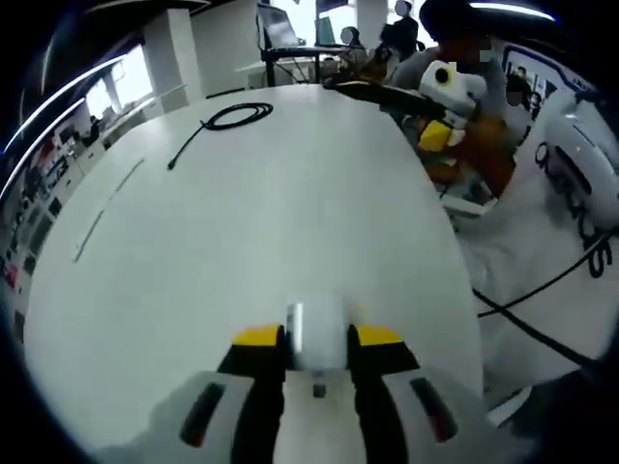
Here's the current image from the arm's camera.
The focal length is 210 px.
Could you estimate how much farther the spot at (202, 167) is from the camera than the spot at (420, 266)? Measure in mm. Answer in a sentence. Depth difference is 115 mm.
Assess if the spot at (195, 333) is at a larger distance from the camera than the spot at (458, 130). no
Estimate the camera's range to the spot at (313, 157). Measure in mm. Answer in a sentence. It's roughly 264 mm from the lens.
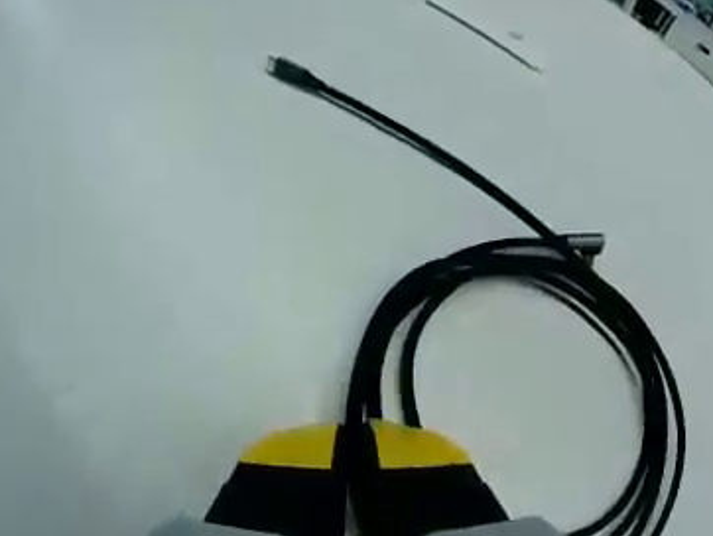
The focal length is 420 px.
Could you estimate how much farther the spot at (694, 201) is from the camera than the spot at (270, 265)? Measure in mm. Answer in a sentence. Depth difference is 112 mm.
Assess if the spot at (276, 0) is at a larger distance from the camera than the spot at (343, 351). yes
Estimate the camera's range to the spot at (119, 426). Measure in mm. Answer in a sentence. It's roughly 115 mm from the lens.
